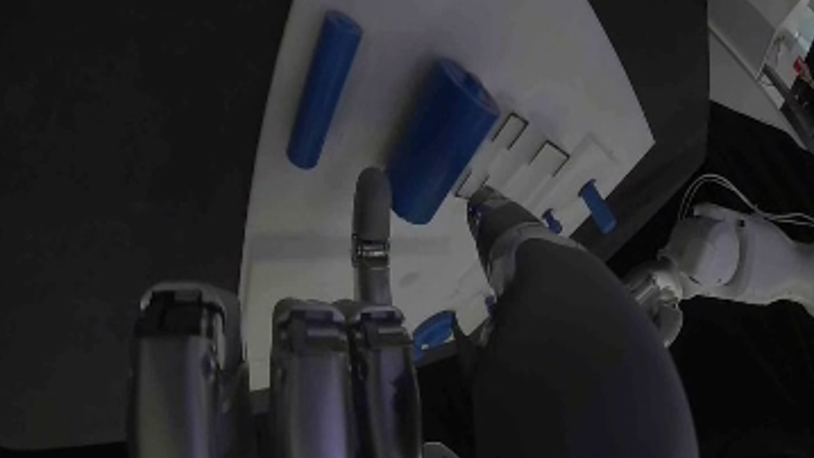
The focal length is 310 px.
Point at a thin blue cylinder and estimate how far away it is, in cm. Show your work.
Position in the image: (323, 87)
Endpoints: (296, 167), (346, 16)
Apparent size = √((346 - 296)² + (167 - 16)²) = 159 px
True size ≈ 4.7 cm
Distance = focal length × true size / apparent size = 310 × 4.7 / 159 = 9.2 cm
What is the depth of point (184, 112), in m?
0.089
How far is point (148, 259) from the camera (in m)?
0.130
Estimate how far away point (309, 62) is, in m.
0.095
